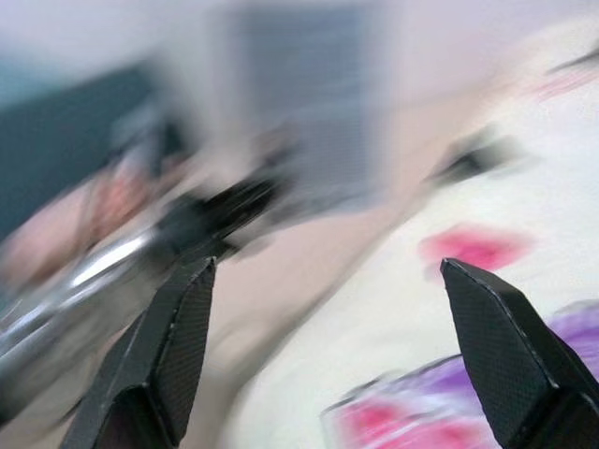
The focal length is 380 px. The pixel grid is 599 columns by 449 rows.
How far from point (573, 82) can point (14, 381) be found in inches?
28.91

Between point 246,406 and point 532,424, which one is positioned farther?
point 246,406

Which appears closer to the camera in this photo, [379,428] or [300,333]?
[379,428]

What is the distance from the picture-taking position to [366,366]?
0.805 ft

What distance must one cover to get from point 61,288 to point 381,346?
21.7cm

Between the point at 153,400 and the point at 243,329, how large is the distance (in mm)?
415

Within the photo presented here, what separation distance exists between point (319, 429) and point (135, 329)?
0.184m

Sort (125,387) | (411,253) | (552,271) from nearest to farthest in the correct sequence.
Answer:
(125,387) → (552,271) → (411,253)

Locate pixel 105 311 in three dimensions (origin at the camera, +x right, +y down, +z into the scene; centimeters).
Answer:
(-13.5, 6.5, 26.1)

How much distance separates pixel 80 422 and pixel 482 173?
46.7 centimetres

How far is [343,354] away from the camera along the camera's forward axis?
0.871 feet

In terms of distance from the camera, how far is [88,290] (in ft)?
0.831

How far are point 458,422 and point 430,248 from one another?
196 millimetres

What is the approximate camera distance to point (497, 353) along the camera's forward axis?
0.081 metres

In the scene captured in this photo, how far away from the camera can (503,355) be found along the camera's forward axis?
7.9cm

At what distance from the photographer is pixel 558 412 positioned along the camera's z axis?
0.065 meters

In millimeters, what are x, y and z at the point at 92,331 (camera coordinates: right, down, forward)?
(-144, 78, 260)

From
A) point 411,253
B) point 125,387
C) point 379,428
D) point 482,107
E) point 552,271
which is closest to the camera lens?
point 125,387

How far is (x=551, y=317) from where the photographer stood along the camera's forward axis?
0.229m

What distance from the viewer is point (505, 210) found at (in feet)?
1.167

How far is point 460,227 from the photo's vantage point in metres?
0.370

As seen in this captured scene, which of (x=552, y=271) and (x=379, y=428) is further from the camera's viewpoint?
(x=552, y=271)

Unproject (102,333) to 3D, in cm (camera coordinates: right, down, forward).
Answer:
(-13.9, 8.1, 26.4)
